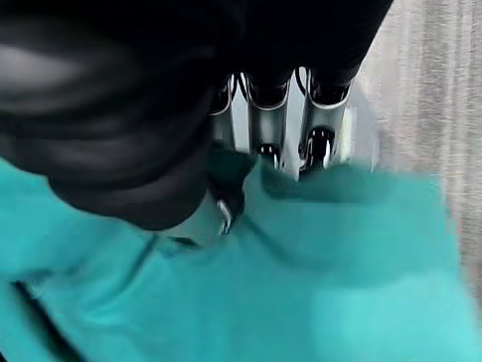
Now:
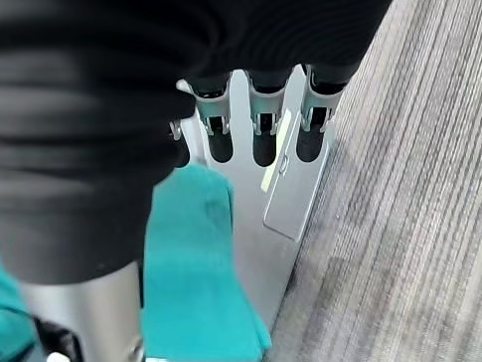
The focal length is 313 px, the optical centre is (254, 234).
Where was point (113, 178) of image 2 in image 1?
on the gripper
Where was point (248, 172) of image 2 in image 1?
hidden
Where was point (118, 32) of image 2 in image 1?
on the gripper
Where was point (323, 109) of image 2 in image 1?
on the gripper
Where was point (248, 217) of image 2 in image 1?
hidden
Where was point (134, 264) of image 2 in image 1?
on the gripper
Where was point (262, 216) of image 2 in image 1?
hidden
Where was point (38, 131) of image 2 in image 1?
on the gripper
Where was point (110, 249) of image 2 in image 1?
on the gripper
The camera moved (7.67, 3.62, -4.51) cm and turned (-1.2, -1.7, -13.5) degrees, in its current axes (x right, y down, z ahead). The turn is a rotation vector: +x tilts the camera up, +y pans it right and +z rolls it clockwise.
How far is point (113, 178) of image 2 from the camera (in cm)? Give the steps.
Match in image 1: it moves with the camera, so can't triangulate
Depth: about 5.9 cm
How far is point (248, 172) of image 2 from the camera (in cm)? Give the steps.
Match in image 1: hidden, so can't triangulate
Depth: about 29.9 cm
